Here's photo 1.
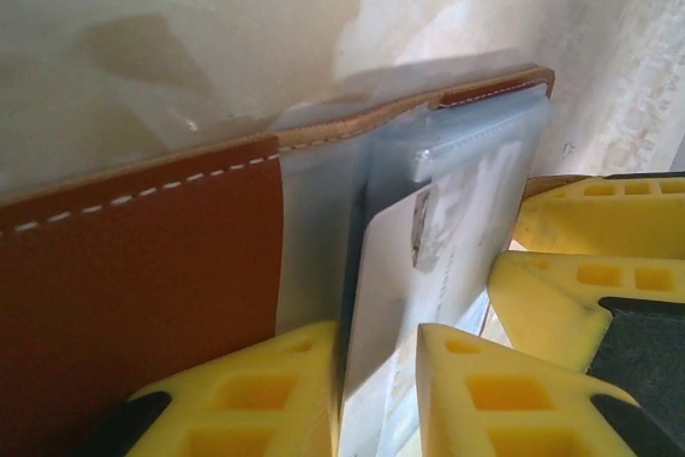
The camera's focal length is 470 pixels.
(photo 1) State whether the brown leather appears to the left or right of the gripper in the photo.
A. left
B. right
A. left
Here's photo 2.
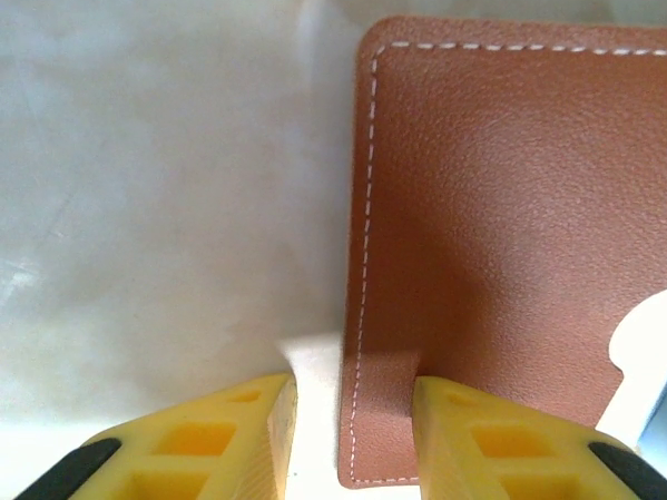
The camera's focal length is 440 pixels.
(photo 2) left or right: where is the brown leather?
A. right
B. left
A. right
